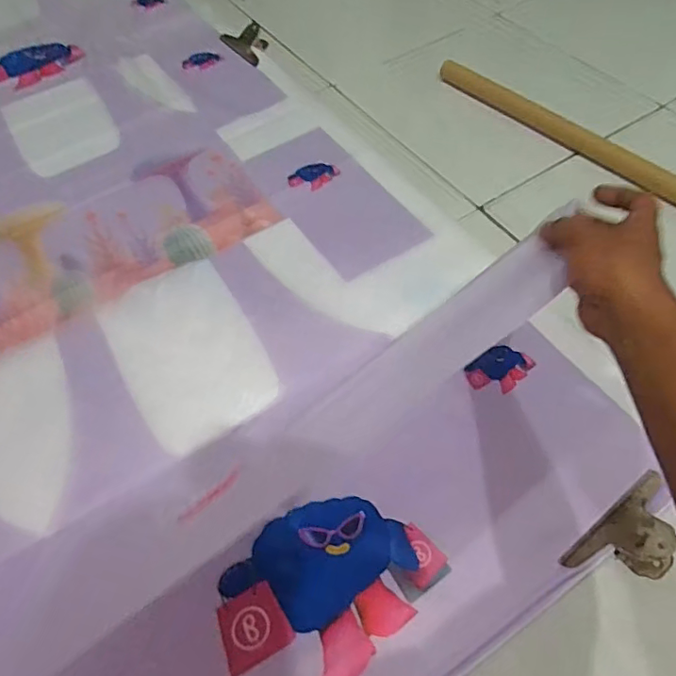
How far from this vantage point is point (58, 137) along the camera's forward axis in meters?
0.920

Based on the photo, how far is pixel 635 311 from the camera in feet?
1.082

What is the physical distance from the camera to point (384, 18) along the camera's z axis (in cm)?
106.7

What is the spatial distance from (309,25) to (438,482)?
0.933 metres

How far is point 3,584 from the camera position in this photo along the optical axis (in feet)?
1.749

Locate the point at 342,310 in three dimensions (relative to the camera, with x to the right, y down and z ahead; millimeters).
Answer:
(6, -35, 677)

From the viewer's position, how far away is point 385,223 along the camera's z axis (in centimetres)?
75.9

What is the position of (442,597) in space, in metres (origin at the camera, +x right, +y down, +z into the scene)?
(0.099, 0.244, 0.503)

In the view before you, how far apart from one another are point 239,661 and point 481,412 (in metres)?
0.341

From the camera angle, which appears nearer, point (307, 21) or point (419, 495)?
point (419, 495)

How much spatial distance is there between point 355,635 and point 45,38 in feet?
4.121

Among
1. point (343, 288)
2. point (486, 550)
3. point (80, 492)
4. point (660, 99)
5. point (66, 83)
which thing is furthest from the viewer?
point (66, 83)

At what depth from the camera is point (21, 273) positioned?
748 millimetres

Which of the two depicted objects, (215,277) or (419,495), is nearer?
(419,495)

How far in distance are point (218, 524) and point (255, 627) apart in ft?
0.352

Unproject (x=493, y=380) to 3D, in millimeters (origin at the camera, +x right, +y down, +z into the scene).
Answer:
(181, 49, 617)

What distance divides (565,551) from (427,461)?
15.6 centimetres

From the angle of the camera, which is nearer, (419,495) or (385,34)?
(419,495)

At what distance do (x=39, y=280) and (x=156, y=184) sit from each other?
22.9cm

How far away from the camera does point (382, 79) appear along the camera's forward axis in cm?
95.7

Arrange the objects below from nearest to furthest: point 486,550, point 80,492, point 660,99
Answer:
1. point 486,550
2. point 80,492
3. point 660,99

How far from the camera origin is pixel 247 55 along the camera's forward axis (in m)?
1.010

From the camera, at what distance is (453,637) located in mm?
485
